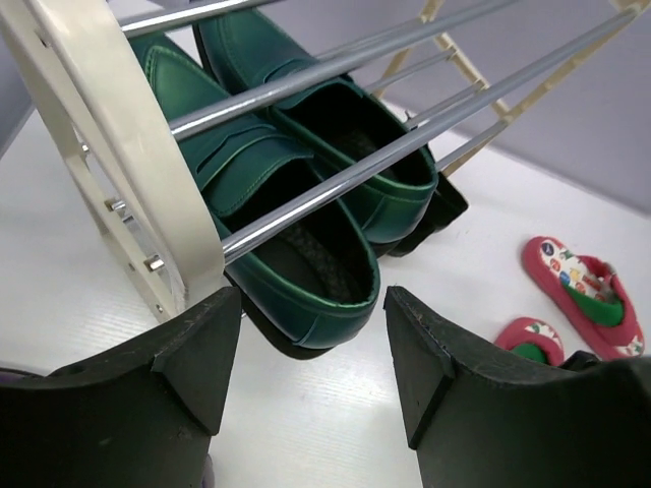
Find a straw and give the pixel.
Straw not visible.
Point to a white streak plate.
Not in view.
